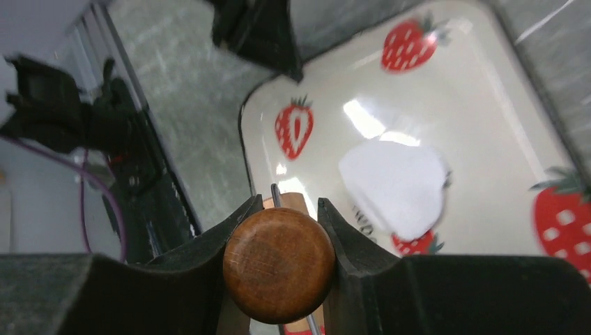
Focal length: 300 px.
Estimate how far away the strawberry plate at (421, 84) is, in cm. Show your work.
Actual span ≈ 28.7 cm
Opposite edges: (246, 101), (562, 146)
Span in pixels = √((562 − 246)² + (146 − 101)²) = 319 px
Depth = focal length × actual span ÷ span in pixels = 300 × 28.7 ÷ 319 = 27.0 cm
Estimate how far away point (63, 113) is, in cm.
32.6
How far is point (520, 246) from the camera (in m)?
0.226
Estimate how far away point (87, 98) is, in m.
0.506
